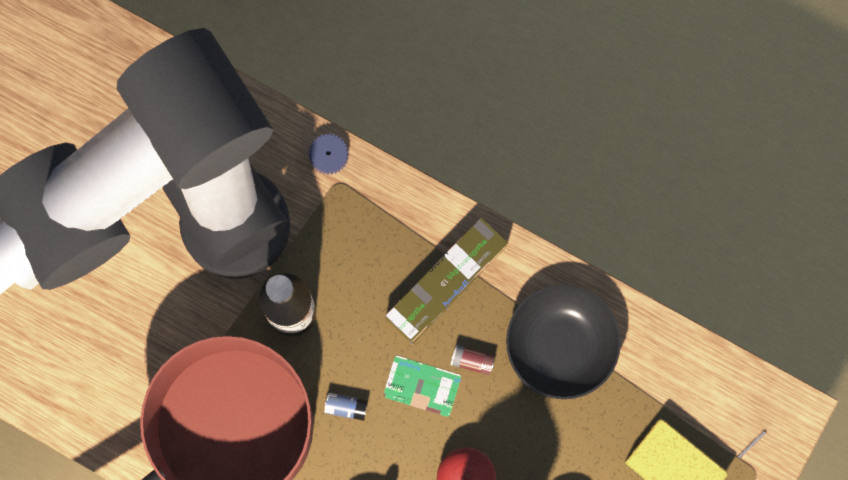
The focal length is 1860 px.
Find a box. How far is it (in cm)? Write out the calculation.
Pixel: (446, 280)
Endpoints: (398, 330), (495, 230)
Apparent size = sqrt((495 - 398)^2 + (330 - 230)^2) = 139 px
Actual size: about 17.2 cm
Distance from the camera = focal length * actual size / apparent size = 1860 * 17.2 / 139 = 230.2 cm
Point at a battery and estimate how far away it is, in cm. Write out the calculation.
Pixel: (346, 406)
Endpoints: (325, 402), (366, 410)
Apparent size = sqrt((366 - 325)^2 + (410 - 402)^2) = 42 px
Actual size: about 5.1 cm
Distance from the camera = focal length * actual size / apparent size = 1860 * 5.1 / 42 = 225.9 cm
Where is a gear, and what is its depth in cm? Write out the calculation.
Pixel: (332, 159)
Endpoints: (309, 154), (348, 154)
Apparent size = 348 - 309 = 39 px
Actual size: about 4.9 cm
Distance from the camera = focal length * actual size / apparent size = 1860 * 4.9 / 39 = 233.7 cm
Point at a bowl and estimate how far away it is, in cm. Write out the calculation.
Pixel: (563, 342)
Endpoints: (506, 342), (620, 342)
Apparent size = 620 - 506 = 114 px
Actual size: about 14.0 cm
Distance from the camera = focal length * actual size / apparent size = 1860 * 14.0 / 114 = 228.4 cm
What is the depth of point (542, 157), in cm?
310.8
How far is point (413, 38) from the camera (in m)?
3.139
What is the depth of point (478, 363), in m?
2.286
